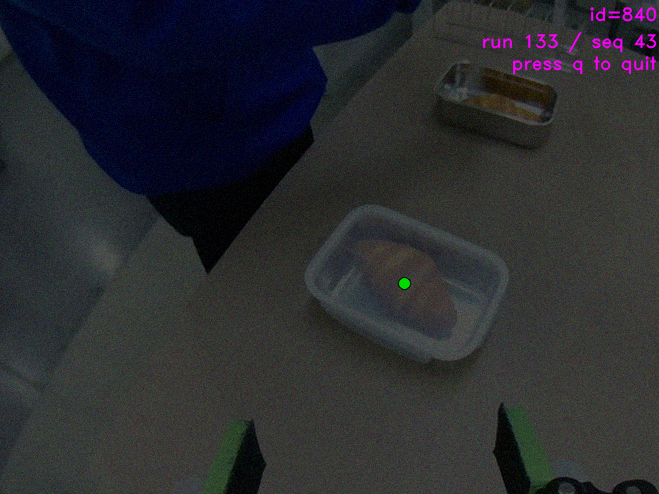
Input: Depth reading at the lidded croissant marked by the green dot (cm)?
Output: 45.9cm
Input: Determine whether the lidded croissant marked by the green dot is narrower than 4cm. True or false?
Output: false
